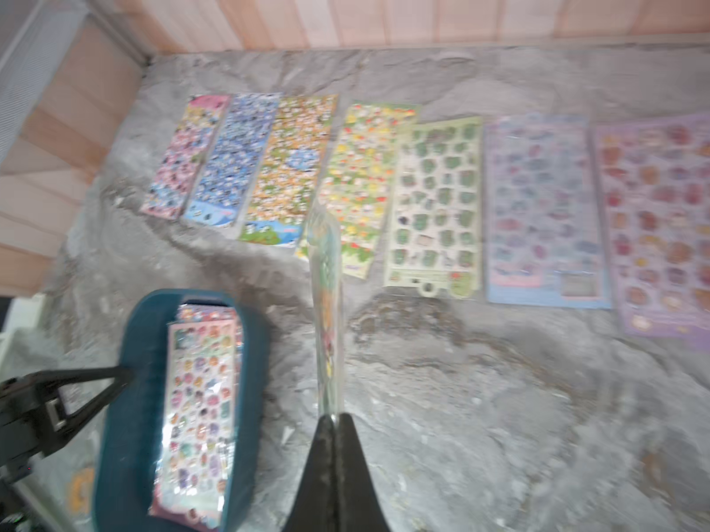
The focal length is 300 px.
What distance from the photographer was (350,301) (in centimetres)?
34.4

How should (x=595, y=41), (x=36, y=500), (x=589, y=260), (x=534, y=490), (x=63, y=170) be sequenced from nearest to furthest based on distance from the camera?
(x=534, y=490) < (x=589, y=260) < (x=595, y=41) < (x=36, y=500) < (x=63, y=170)

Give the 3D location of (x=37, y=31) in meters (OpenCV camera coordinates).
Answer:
(-0.491, -0.339, 0.428)

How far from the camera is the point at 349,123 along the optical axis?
41.0cm

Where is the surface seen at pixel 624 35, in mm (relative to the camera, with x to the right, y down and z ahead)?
(287, -230, 332)

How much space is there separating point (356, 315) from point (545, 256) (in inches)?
7.74

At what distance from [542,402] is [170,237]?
0.518m

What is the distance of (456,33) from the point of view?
40.5cm

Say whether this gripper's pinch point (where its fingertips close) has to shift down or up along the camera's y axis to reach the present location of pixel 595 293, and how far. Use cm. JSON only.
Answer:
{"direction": "up", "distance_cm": 2.7}

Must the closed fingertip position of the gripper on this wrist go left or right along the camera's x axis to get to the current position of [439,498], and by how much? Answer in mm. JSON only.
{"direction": "right", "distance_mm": 80}

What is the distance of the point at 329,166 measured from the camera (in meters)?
0.401

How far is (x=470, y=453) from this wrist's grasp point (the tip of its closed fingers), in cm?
23.7

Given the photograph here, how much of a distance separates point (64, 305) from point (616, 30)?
33.99 inches

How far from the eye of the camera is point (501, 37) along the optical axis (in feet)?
1.237

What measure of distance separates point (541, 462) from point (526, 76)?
14.61 inches

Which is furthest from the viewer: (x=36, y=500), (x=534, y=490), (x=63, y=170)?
(x=63, y=170)

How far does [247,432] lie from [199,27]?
0.635 meters

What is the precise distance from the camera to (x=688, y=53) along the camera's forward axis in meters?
0.308

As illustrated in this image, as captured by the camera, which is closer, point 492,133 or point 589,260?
point 589,260

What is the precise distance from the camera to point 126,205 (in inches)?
20.18

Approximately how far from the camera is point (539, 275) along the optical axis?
11.59 inches

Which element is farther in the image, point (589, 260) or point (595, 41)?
point (595, 41)

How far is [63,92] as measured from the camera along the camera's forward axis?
1.708ft

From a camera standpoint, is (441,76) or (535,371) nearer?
(535,371)

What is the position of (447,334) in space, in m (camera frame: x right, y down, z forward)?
(0.092, 0.065, 0.306)

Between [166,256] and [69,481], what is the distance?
12.48 inches

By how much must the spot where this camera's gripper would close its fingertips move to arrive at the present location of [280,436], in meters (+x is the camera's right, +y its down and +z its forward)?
(-0.079, 0.127, 0.233)
